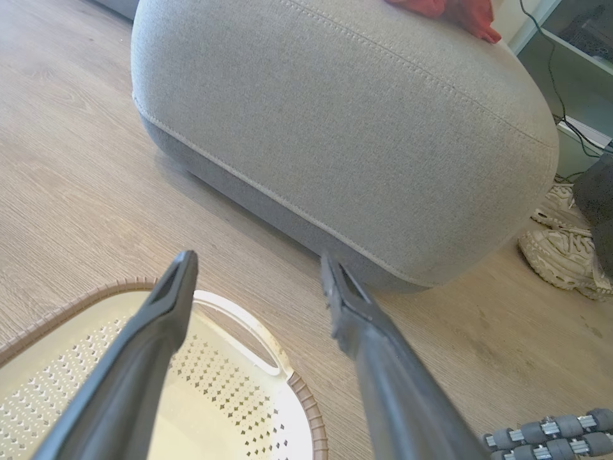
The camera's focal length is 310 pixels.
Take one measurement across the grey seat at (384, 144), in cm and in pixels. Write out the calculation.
Real span ≈ 55.4 cm
Edge pixels: (130, 56), (543, 200)
Span in pixels = √((543 − 130)² + (200 − 56)²) = 437 px
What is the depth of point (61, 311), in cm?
22.8
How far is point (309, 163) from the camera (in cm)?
39.6
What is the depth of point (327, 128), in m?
0.362
